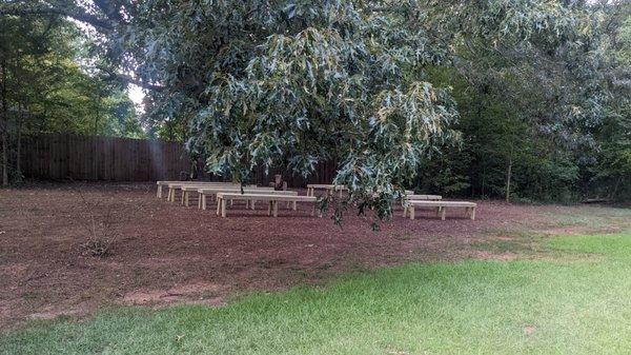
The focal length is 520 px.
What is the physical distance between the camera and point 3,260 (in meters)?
5.91

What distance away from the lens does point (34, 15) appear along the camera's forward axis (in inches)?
485

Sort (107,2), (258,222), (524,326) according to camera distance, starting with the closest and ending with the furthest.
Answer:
1. (524,326)
2. (107,2)
3. (258,222)

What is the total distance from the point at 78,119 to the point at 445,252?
1613 cm

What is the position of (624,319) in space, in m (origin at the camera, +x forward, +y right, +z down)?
(4.49, 2.68, 1.23)

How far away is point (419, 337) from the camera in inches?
155

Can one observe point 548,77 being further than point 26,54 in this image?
No

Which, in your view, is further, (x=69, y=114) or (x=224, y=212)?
(x=69, y=114)

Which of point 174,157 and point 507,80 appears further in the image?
point 174,157

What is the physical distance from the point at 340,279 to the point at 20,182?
13.4 m

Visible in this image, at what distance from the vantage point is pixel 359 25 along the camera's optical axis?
4.47 meters

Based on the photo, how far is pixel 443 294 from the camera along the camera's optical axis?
16.9ft

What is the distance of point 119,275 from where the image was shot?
5590 mm

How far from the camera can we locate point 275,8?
4.44 metres

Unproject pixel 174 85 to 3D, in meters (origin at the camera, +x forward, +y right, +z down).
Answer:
(4.61, -1.26, -0.82)

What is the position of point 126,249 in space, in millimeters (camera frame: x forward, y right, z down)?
(6789, -2476, 938)

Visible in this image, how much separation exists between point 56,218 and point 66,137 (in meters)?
9.41

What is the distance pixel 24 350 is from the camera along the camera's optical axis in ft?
11.7

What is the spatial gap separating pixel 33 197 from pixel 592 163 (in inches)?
755

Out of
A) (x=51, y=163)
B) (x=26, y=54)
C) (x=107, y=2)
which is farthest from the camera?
(x=51, y=163)

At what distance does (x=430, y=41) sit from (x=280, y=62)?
2916mm

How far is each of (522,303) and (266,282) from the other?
2580 millimetres

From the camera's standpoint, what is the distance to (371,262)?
6758mm
